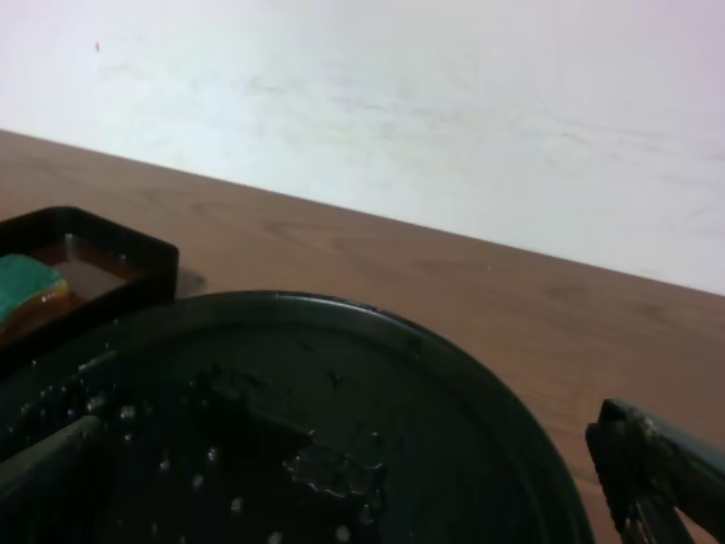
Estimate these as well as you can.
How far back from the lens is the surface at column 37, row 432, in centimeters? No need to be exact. 29 cm.
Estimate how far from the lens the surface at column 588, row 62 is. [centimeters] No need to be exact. 50 cm.
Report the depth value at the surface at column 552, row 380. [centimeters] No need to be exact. 39 cm.
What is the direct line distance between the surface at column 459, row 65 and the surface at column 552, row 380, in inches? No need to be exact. 13 in.
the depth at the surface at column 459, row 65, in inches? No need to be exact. 21 in.
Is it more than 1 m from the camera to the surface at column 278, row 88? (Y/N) N.
